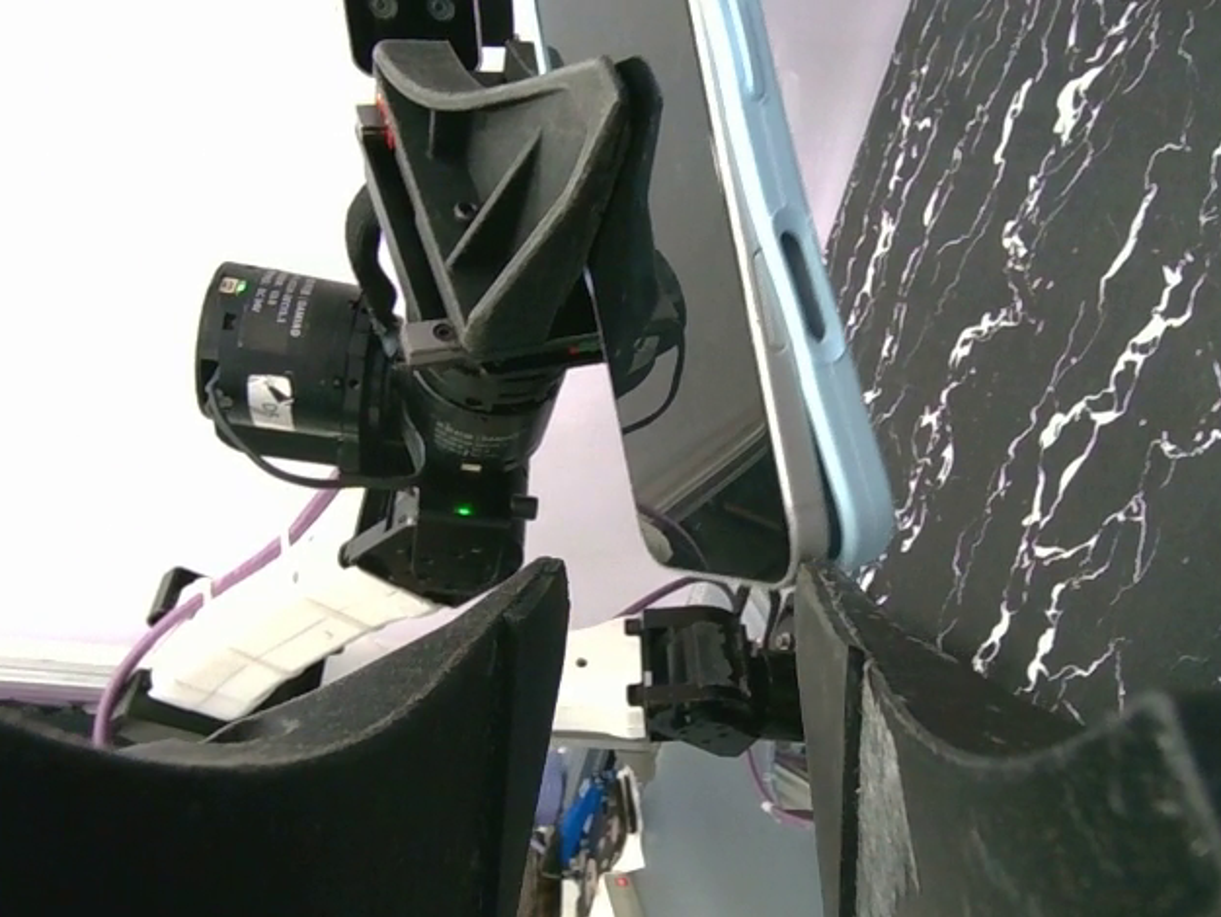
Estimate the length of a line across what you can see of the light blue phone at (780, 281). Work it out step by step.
True span: about 1.3 cm
Opposite edges: (755, 288), (826, 269)
Span in pixels = sqrt((826 - 755)^2 + (288 - 269)^2) = 73 px
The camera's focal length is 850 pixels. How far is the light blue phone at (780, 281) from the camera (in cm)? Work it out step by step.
Depth = focal length * true span / span in pixels = 850 * 1.3 / 73 = 15.1 cm
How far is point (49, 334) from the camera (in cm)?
63.4
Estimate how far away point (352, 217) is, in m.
0.275
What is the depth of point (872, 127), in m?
0.706
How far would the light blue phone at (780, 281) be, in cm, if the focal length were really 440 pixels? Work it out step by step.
Depth = focal length * true span / span in pixels = 440 * 1.3 / 73 = 7.8 cm
